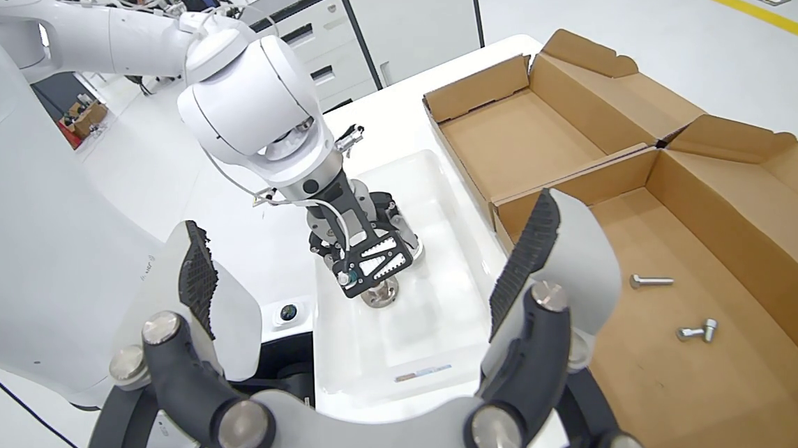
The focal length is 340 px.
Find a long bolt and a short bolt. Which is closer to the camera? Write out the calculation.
Long bolt: pixel (651, 281), depth ≈ 35.1 cm
Short bolt: pixel (695, 331), depth ≈ 30.5 cm
Comparison: 30.5 < 35.1
Closer: short bolt
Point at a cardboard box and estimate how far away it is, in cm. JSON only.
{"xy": [712, 404], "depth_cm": 26.9}
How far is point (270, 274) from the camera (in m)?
1.60
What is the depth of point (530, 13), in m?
2.34
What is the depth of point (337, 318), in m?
0.47
